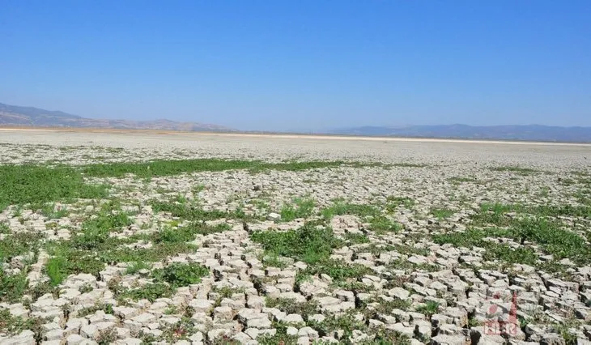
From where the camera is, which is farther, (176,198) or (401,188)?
(401,188)

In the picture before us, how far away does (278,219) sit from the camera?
11.0 m

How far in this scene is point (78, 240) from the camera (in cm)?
836

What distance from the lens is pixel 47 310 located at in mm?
5398

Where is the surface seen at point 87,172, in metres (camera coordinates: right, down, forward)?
(-8.53, 0.02, 18.72)

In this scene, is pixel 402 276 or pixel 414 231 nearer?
pixel 402 276

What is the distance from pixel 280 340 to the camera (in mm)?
4887

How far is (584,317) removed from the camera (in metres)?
5.79

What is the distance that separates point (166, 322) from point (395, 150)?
4747 centimetres

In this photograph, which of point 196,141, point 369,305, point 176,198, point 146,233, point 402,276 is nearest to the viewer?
point 369,305

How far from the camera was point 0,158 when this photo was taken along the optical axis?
82.3 ft

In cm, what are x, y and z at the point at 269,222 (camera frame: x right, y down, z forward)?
(-60, 118, 1077)

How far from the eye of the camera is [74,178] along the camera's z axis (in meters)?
16.5

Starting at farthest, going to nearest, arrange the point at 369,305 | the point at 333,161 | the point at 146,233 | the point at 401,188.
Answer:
1. the point at 333,161
2. the point at 401,188
3. the point at 146,233
4. the point at 369,305

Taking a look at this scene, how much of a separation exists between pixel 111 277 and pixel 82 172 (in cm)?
1362

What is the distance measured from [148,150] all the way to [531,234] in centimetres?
3270

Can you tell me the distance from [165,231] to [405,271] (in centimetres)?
464

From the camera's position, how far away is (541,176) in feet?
80.2

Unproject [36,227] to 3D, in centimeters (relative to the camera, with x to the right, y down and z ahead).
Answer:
(-529, 113, 930)

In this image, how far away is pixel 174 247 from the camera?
27.0 ft

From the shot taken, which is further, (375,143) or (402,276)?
(375,143)

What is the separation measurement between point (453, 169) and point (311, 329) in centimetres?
2391

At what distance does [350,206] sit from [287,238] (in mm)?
4354
